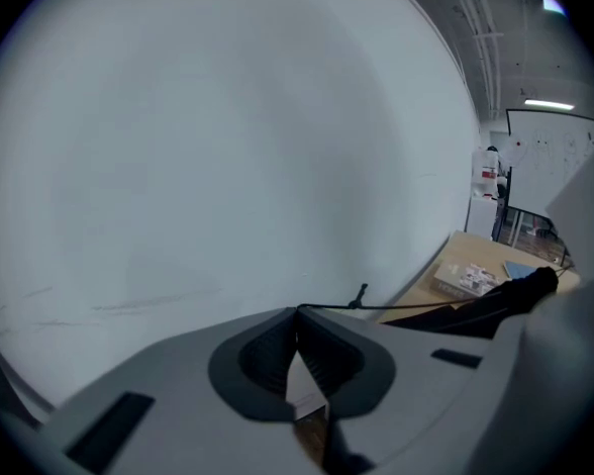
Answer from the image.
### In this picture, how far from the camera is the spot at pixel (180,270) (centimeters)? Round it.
Around 12 cm.

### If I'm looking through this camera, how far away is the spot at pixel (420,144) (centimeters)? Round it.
Around 27 cm.

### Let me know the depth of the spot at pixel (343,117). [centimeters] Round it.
Around 16 cm.

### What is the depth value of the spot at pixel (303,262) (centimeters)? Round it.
Around 19 cm.

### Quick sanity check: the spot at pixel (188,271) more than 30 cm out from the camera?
Nope.

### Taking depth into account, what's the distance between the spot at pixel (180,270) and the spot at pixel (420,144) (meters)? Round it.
Around 0.49 m.

